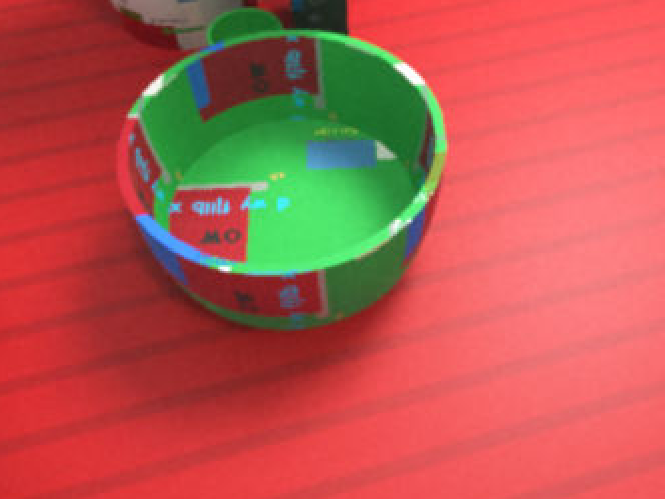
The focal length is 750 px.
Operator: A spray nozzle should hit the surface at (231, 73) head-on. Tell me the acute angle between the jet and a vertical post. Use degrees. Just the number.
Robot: 87
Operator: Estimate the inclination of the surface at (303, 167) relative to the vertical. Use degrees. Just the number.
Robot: 90
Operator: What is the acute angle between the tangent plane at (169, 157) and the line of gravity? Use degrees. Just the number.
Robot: 10
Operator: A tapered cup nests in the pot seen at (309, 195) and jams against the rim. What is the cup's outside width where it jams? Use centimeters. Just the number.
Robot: 10.6
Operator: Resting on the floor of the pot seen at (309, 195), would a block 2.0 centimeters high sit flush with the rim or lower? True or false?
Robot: true
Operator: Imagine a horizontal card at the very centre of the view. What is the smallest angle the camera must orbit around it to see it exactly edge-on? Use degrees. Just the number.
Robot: 56
